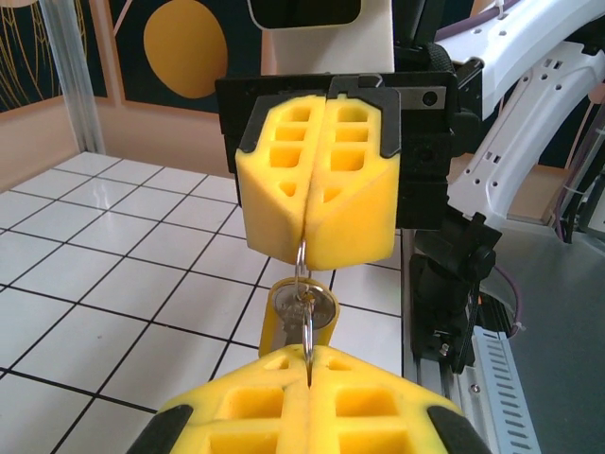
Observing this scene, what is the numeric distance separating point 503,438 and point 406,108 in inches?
14.26

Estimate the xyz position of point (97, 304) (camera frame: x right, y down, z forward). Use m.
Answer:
(-0.253, 0.093, 0.462)

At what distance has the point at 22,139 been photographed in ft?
2.37

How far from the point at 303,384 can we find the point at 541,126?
0.42 metres

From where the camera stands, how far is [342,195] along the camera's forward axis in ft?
0.33

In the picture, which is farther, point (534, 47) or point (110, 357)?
point (110, 357)

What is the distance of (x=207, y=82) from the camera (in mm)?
756

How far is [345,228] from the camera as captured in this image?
10.2cm

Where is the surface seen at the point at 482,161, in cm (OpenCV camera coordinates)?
(20.1, -7.5, 41.1)

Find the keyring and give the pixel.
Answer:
[302, 276]

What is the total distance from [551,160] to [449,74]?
66.5 centimetres

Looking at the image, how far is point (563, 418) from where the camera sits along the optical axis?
387 millimetres

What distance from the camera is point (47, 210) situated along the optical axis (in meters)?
0.62

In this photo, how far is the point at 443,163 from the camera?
16.2cm

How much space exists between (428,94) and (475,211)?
29.0 centimetres

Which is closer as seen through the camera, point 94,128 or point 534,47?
point 534,47

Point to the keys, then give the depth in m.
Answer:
(304, 312), 0.101 m

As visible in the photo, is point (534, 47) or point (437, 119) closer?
point (437, 119)

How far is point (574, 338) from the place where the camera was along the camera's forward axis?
0.48 m
